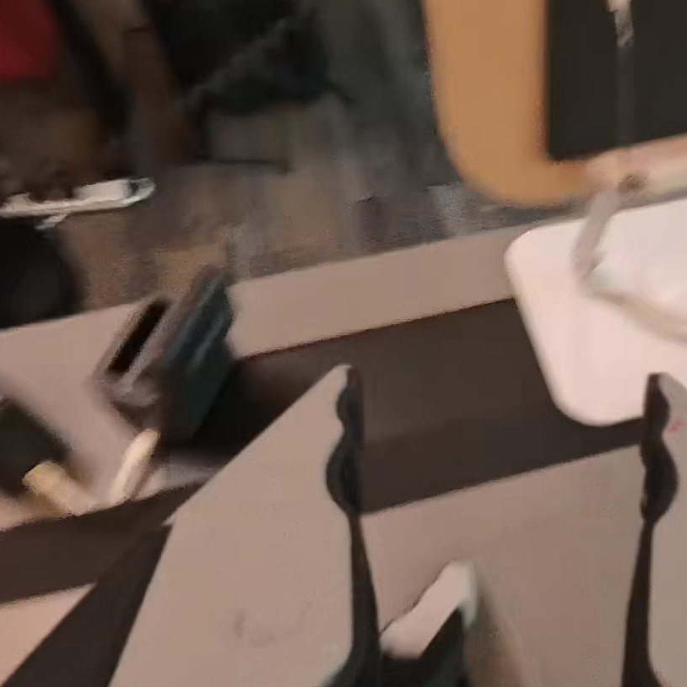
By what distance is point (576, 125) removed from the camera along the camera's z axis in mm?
291

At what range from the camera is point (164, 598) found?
0.084 metres

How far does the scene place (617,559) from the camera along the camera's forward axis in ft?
1.135

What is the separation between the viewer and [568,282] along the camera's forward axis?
0.466 metres

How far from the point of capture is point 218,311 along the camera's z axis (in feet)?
1.341

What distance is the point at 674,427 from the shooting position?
0.101 metres
